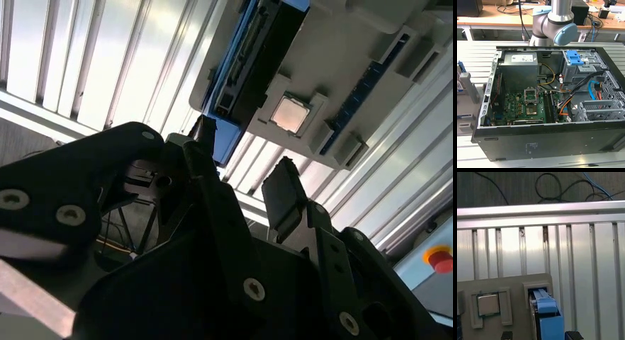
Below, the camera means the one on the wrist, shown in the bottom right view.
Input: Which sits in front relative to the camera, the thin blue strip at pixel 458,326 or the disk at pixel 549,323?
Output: the disk
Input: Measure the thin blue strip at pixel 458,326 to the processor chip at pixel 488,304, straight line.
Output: 6 centimetres
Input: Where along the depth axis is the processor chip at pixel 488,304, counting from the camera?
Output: 31 centimetres
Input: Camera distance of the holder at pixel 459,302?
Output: 30 centimetres
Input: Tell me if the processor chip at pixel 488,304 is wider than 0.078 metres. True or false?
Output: false
